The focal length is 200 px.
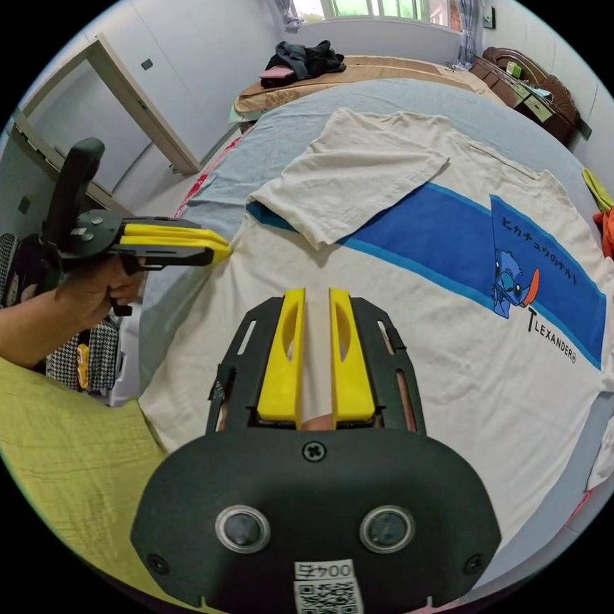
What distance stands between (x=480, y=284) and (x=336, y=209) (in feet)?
0.591

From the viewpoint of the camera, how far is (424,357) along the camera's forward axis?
0.512ft

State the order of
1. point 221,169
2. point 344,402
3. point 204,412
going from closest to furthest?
1. point 344,402
2. point 204,412
3. point 221,169

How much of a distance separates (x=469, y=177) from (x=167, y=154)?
8.416 feet

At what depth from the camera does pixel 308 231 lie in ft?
0.681

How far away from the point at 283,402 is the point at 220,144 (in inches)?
109.66

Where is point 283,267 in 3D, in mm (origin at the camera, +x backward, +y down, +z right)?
(-210, -42, -25)

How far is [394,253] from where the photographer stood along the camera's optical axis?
185 mm

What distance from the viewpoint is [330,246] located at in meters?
0.203

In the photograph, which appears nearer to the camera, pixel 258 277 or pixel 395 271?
pixel 395 271

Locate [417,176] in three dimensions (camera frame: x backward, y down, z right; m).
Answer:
(-0.199, -0.170, 0.141)

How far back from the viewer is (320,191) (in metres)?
0.222

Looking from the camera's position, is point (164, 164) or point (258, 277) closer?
point (258, 277)

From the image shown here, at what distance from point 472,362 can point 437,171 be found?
247 mm

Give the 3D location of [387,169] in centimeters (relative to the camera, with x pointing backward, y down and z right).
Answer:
(-21.2, -18.2, 10.4)

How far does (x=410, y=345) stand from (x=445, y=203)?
17.8 centimetres

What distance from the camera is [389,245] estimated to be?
0.617 ft

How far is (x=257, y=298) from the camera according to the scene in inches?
8.21

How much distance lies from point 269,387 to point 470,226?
0.257m

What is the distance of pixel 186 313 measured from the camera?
23.0 centimetres

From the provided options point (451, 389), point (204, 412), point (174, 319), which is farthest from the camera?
point (174, 319)

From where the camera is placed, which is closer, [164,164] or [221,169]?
[221,169]

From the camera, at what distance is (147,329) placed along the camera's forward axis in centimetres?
24.5
